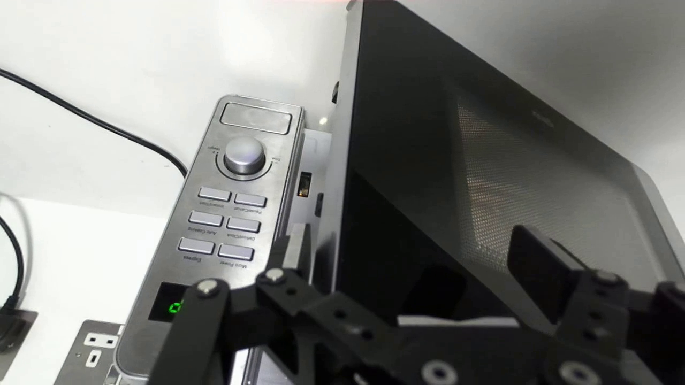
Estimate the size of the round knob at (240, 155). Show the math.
Physical size ≈ 3.1 cm
Edge pixels: (224, 155), (264, 155)
Size in pixels = 264 - 224 = 40 px
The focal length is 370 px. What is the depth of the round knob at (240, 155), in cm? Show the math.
Depth = focal length · physical size / size in pixels = 370 · 3.1 / 40 = 28.7 cm
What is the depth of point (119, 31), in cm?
31.4
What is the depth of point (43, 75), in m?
0.363
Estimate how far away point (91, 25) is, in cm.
31.2
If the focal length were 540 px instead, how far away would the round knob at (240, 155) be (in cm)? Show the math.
Depth = focal length · physical size / size in pixels = 540 · 3.1 / 40 = 41.9 cm
